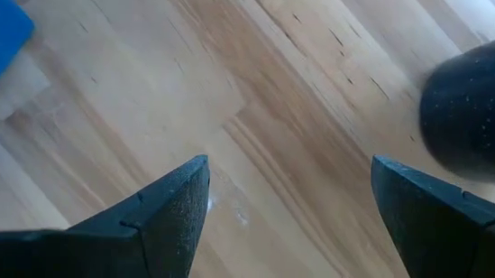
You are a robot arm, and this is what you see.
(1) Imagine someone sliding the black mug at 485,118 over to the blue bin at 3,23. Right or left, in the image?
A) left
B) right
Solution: A
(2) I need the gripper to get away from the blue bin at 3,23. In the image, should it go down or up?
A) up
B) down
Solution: B
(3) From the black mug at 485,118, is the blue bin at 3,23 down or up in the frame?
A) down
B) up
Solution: B
